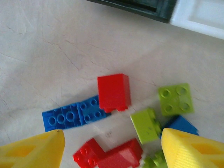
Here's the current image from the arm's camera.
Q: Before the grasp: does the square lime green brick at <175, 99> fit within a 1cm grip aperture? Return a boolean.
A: false
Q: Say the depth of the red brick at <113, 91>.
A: 15.6cm
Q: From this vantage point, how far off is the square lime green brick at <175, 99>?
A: 14.4cm
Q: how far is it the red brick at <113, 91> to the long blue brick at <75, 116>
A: 6.7cm
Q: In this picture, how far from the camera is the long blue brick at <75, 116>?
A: 18.4cm
